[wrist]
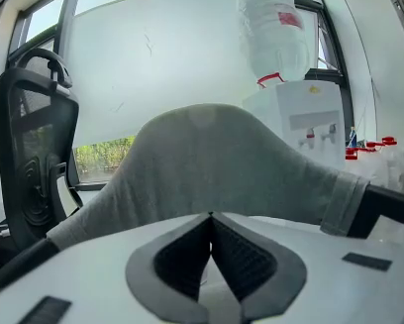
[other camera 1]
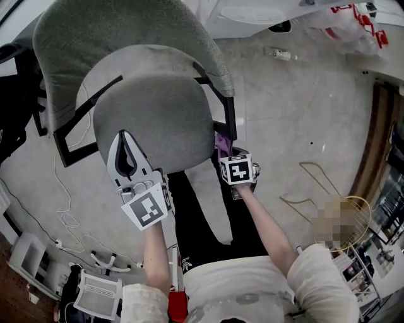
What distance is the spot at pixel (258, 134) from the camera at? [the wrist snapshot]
approximately 0.286 meters
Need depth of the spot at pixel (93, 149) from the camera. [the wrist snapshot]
approximately 1.070 meters
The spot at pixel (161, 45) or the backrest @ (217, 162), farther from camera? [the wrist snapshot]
the spot at pixel (161, 45)
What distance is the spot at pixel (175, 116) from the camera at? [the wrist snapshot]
approximately 0.317 meters
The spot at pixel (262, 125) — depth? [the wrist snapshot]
approximately 0.286 meters
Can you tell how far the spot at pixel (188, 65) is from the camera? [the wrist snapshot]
approximately 0.944 meters
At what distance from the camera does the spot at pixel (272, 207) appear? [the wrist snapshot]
approximately 0.292 meters
